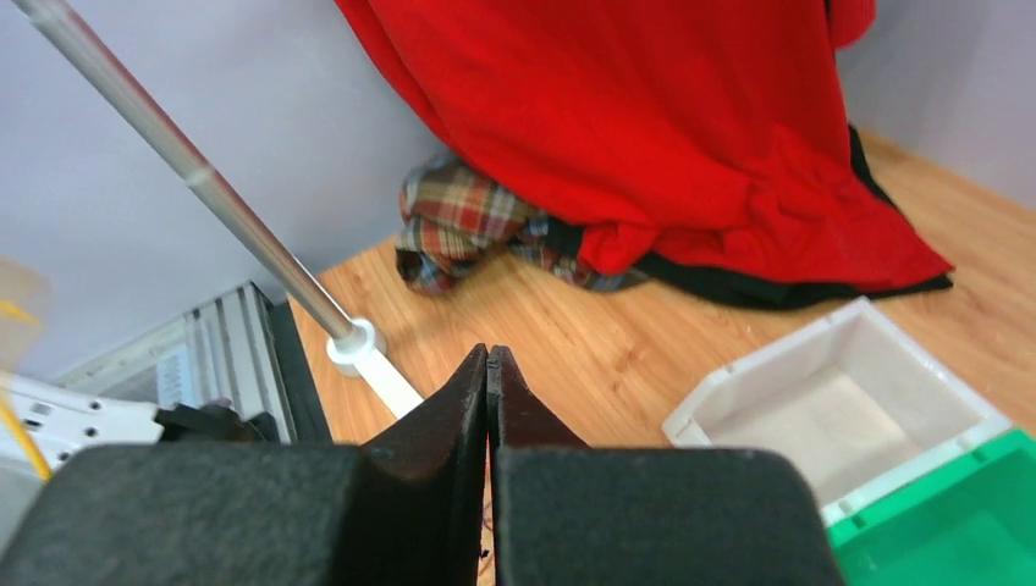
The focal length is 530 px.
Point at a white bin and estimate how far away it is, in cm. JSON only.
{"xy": [843, 399], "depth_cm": 43.7}
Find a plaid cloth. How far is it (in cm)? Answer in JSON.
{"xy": [466, 216], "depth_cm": 53.9}
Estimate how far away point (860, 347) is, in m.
0.416
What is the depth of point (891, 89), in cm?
58.1
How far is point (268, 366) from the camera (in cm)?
58.7
